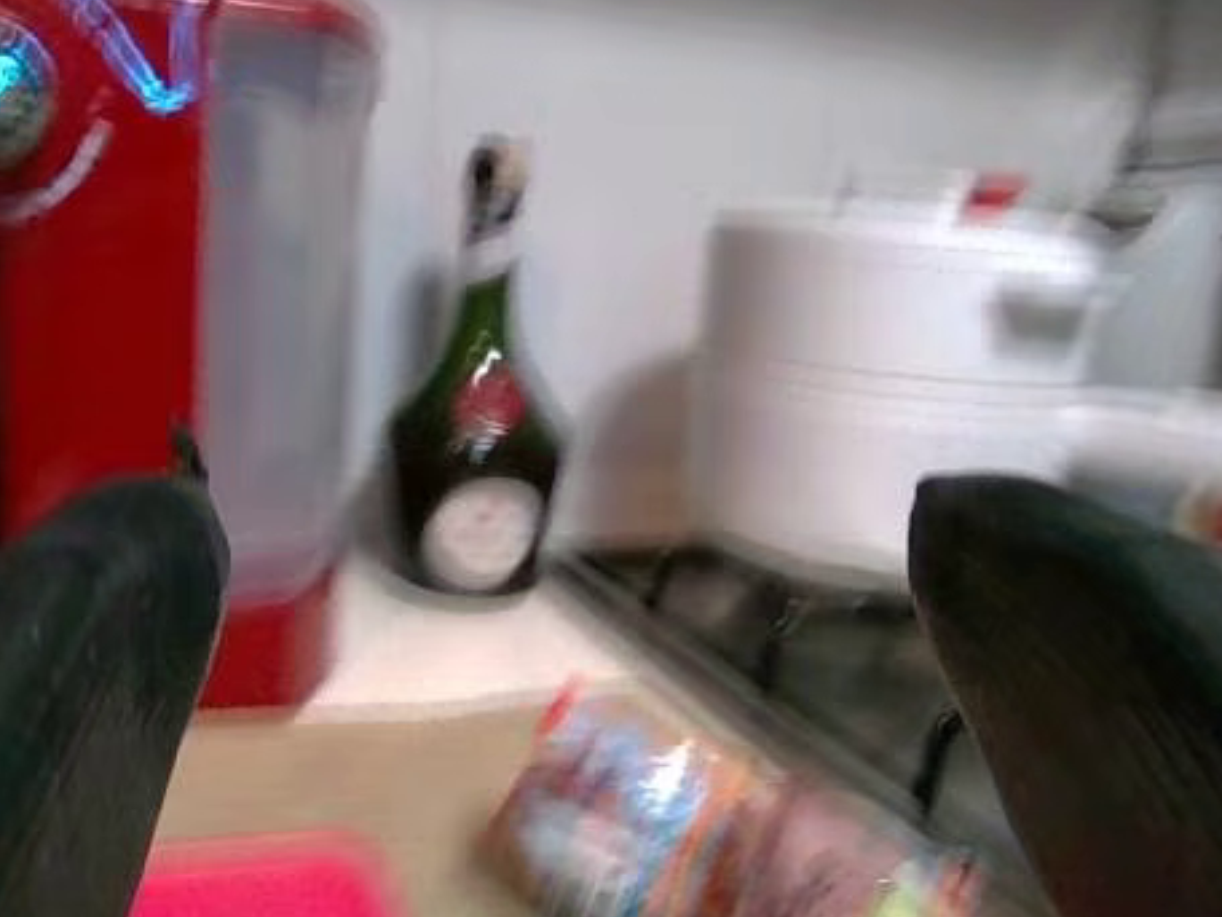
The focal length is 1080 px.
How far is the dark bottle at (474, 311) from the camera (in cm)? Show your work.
Actual size ≈ 23.3 cm
Endpoints: (474, 154), (474, 593)
Apparent size = 593 - 154 = 439 px
Depth = focal length * actual size / apparent size = 1080 * 23.3 / 439 = 57.3 cm
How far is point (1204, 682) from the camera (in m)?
0.063
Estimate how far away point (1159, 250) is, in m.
0.623
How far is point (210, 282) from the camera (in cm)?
39.5
